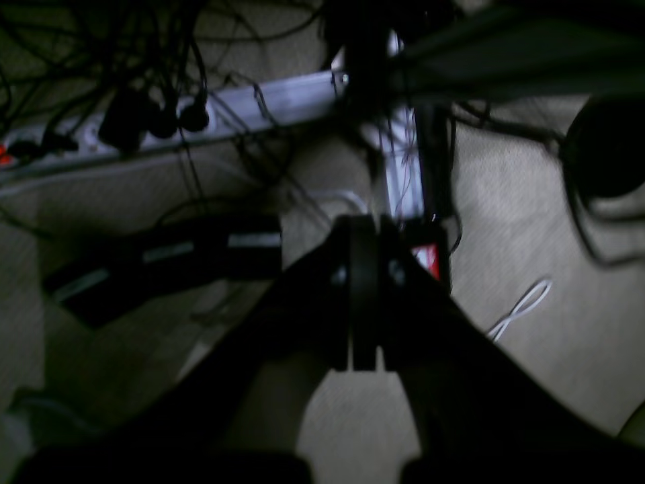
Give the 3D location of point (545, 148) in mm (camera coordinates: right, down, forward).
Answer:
(372, -156, 575)

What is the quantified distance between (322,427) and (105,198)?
542 mm

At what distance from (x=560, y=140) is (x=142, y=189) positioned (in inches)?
25.98

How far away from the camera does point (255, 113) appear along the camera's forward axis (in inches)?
19.07

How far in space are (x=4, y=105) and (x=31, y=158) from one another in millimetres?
84

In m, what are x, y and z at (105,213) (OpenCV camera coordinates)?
(-0.312, -0.041, 0.565)

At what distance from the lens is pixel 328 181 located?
1.850ft

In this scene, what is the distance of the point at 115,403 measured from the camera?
0.680 meters

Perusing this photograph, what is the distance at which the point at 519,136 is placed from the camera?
56.8 cm

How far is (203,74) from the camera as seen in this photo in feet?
1.601

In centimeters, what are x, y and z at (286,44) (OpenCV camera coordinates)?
(-4.5, -25.6, 48.1)

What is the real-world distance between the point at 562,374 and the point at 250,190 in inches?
29.57

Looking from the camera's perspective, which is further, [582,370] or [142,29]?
[582,370]

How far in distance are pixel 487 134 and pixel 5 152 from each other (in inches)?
25.66

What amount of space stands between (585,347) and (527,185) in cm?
40.3

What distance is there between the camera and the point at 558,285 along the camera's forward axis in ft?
2.179

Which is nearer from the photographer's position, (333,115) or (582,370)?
(333,115)

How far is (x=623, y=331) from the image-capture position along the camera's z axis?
0.709 m

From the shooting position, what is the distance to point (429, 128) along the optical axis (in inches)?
18.78

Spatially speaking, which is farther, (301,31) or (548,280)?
(548,280)

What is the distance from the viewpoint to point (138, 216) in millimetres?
572
